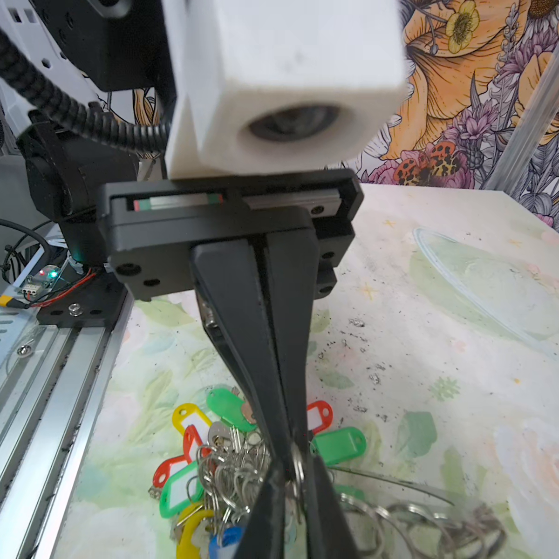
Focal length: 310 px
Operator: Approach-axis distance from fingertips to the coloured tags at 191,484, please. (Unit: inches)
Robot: 3 in
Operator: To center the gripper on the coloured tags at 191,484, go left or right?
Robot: Left
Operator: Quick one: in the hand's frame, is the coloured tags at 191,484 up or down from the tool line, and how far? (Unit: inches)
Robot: 4 in down
